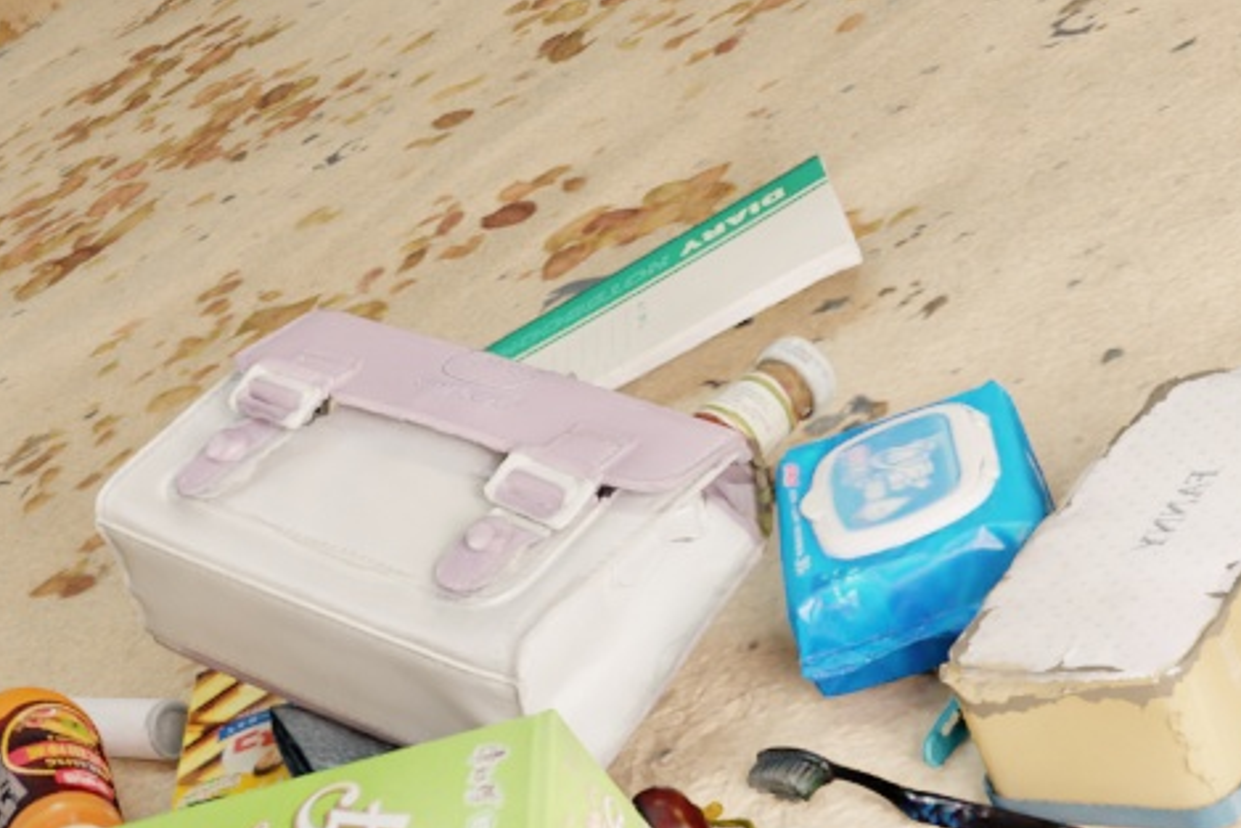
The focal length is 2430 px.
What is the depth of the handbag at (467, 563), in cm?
86.2
